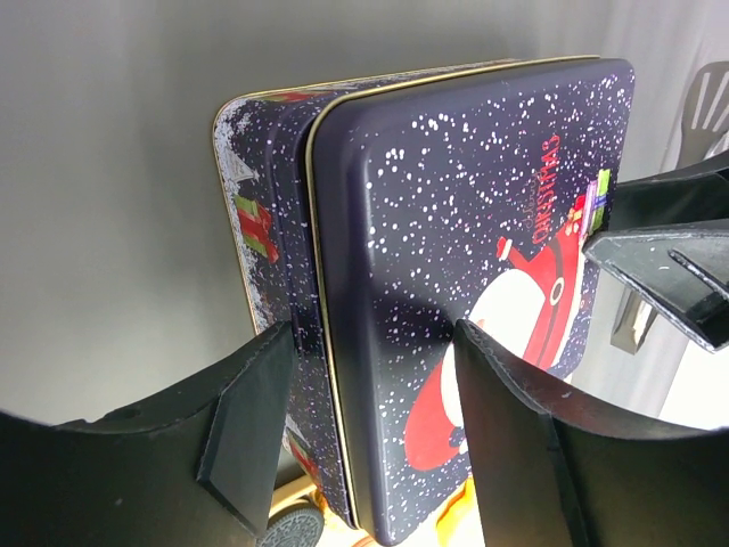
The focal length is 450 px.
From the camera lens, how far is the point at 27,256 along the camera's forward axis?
12.9 cm

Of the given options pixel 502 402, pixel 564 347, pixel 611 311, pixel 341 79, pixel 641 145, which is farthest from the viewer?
pixel 611 311

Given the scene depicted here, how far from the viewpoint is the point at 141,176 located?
140 millimetres

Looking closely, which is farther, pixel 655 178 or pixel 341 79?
pixel 655 178

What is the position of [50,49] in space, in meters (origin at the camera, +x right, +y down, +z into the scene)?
(-0.085, -0.060, 0.117)

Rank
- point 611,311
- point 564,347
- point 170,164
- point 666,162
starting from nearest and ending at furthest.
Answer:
point 170,164
point 564,347
point 666,162
point 611,311

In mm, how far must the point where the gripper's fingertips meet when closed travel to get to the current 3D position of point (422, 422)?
38

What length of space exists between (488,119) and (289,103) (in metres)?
0.059

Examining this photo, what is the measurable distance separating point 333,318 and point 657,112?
354 mm

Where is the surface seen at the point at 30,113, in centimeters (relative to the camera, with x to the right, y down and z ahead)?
(-9.2, -4.3, 11.9)

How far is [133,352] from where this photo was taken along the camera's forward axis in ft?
0.516

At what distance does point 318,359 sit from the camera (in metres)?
0.141

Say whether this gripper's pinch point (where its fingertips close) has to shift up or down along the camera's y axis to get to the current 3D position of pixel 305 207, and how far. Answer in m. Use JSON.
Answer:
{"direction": "up", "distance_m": 0.037}

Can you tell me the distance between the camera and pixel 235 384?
91 millimetres

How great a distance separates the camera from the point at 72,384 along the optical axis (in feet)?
0.486

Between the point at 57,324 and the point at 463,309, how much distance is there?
132mm

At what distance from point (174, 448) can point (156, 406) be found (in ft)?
0.060

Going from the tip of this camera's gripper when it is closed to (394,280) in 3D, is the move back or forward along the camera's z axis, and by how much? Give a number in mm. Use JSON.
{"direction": "back", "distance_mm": 23}

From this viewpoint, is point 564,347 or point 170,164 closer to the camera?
point 170,164

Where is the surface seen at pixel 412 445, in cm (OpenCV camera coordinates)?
(1.5, 6.0, 15.7)

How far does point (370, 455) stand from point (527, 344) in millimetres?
93

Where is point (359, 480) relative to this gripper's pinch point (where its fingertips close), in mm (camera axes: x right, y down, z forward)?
(-5, 54, 8)

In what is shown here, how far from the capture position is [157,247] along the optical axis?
0.151 m

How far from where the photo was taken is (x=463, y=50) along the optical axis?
0.205 metres

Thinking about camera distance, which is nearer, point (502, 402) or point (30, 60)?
point (502, 402)

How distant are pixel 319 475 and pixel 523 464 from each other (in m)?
0.122

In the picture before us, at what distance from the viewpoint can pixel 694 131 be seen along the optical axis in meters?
0.395
